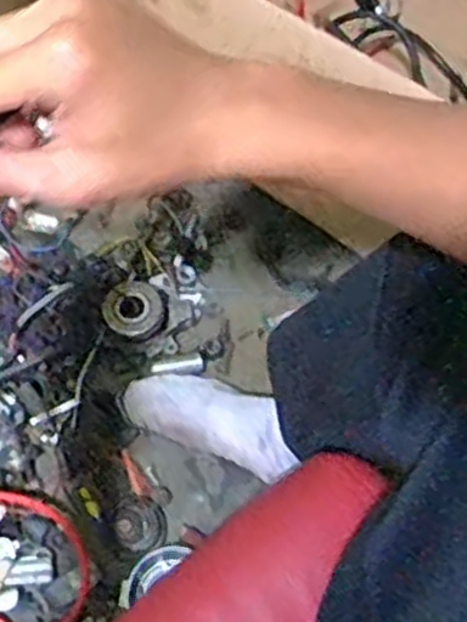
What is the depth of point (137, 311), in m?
0.877
